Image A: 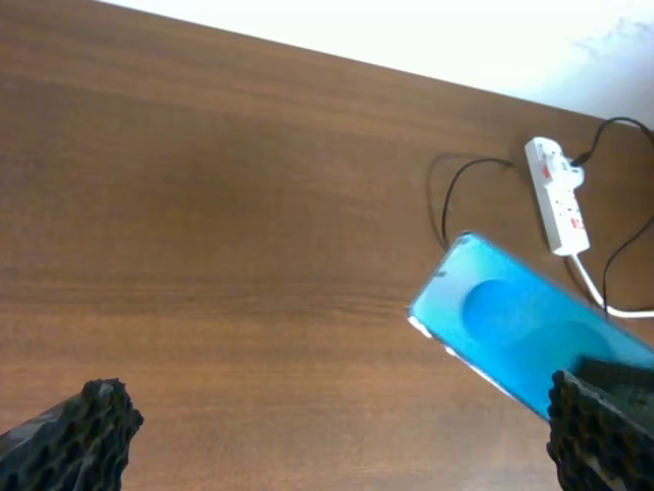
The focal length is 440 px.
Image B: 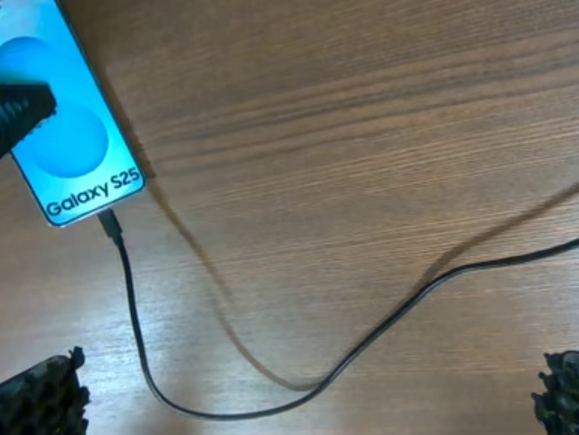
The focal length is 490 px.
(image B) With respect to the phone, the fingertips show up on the right side of the frame.
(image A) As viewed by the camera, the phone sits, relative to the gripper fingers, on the right.
